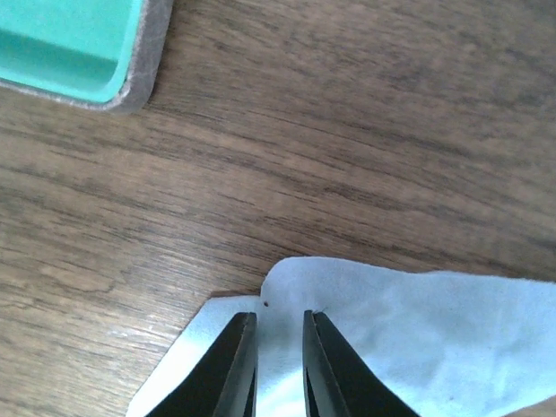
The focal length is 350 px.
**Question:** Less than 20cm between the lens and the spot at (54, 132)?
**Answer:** yes

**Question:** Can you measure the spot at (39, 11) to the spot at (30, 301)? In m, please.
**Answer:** The distance is about 0.084m.

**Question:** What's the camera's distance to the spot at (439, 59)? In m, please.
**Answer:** It's roughly 0.092m from the lens.

